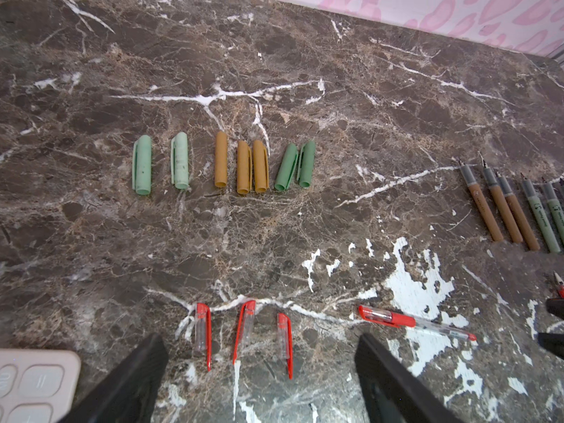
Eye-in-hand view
Measured from the fingertips in the gripper frame, the pink calculator at pixel (1, 381) lies 17.1 cm to the left, 7.8 cm down and 3.0 cm forward.
